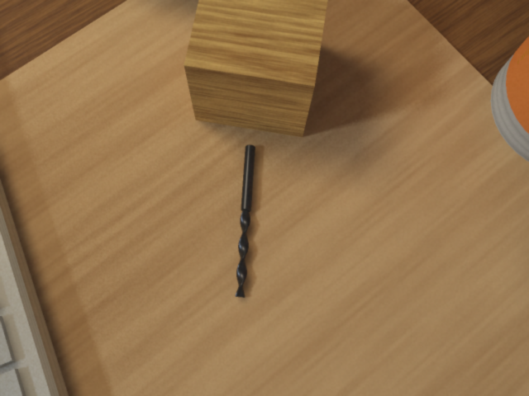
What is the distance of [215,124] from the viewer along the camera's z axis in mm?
234

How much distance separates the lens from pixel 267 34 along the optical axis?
19.6 centimetres

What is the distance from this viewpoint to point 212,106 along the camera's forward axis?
0.219 metres

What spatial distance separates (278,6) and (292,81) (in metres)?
0.030

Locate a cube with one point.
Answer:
[254, 63]

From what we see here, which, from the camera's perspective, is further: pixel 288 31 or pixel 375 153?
pixel 375 153

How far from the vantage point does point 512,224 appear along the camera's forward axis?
0.226m

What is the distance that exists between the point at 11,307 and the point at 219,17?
124 mm

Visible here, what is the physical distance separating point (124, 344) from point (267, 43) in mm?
120

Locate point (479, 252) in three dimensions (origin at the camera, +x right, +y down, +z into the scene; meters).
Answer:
(0.084, 0.022, 0.222)

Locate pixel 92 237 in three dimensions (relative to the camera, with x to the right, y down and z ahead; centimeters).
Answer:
(-6.7, 1.5, 21.9)

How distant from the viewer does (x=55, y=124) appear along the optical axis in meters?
0.232

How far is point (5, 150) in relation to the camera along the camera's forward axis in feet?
0.750

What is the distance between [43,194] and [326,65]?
0.128 m

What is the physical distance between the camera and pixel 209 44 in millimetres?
194

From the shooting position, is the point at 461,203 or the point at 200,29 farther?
the point at 461,203

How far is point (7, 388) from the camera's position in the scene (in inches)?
7.36
